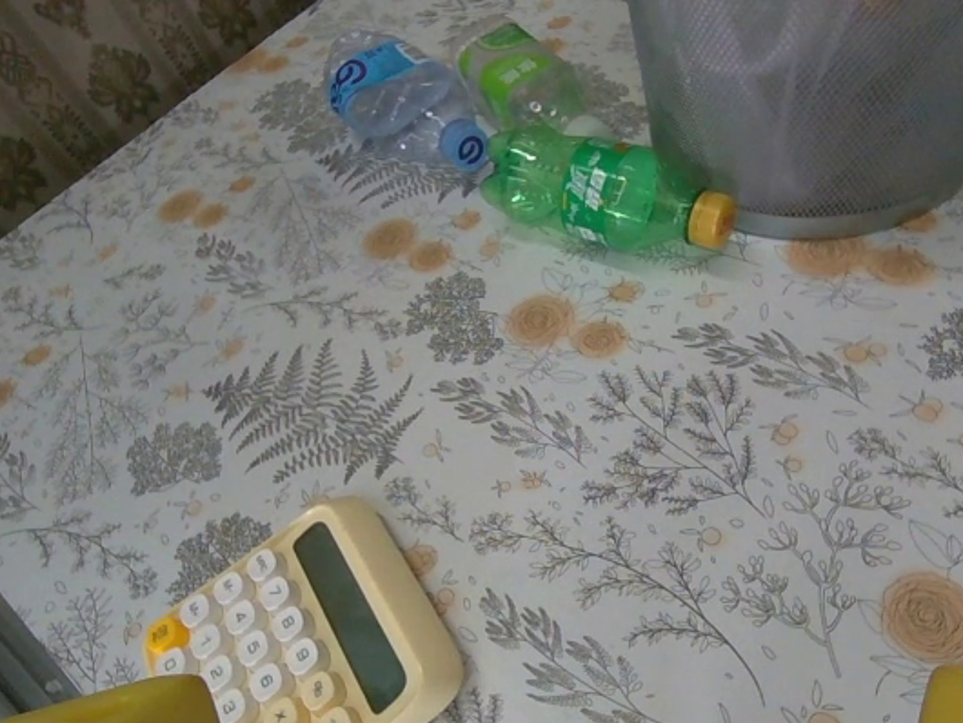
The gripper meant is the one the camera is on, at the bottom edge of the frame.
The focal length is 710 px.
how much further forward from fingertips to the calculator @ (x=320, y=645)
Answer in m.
0.179 m
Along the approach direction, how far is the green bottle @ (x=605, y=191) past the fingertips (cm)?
35.4 cm
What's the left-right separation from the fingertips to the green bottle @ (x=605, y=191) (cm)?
2.7 cm to the right
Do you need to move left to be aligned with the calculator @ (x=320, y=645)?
Yep
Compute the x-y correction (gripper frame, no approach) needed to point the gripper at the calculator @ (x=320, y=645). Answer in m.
0.108 m to the left; 0.148 m down
